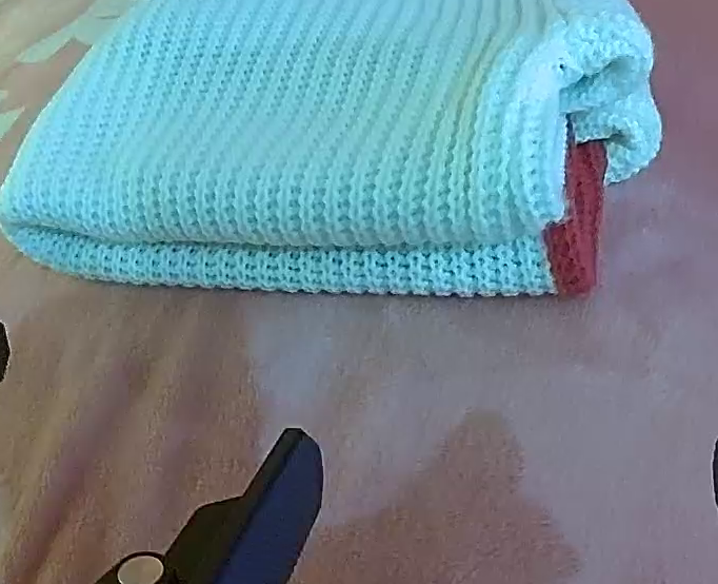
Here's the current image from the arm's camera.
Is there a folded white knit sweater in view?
Yes.
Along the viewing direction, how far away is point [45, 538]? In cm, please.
19 centimetres.
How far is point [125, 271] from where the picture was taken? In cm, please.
23 centimetres.
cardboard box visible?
No.
